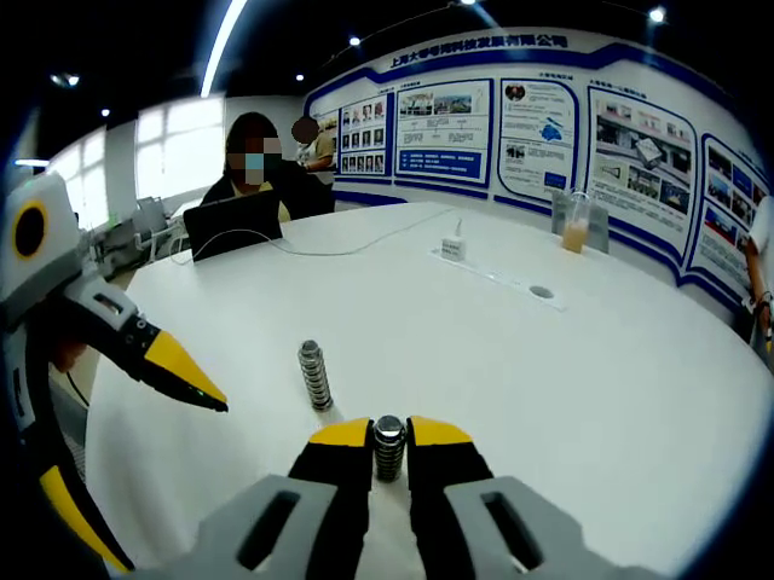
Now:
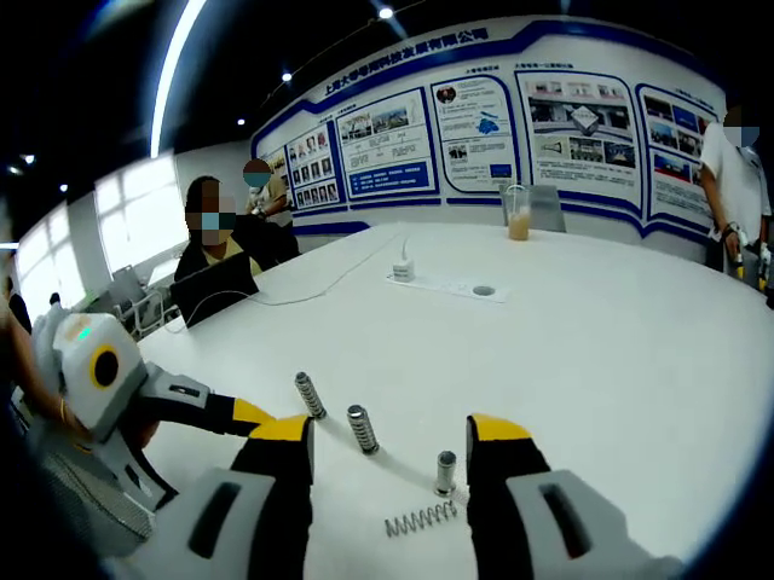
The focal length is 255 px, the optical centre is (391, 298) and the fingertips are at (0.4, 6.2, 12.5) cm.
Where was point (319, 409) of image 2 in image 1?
[325, 397]
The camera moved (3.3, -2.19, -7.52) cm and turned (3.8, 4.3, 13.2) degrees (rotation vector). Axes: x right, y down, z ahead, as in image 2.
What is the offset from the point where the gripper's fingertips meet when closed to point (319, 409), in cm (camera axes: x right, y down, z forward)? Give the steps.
Same point in image 1: (325, 397)
Lens distortion: too large to triangulate
Estimated depth ≈ 23.4 cm
Right of the camera ≈ -7.3 cm
Down from the camera ≈ 11.2 cm
Offset = (right, down, depth) − fingertips = (-7.3, 11.2, 23.4) − (0.4, 6.2, 12.5) = (-7.7, 5.0, 10.9) cm
If I closed now, would that point be between the fingertips? no
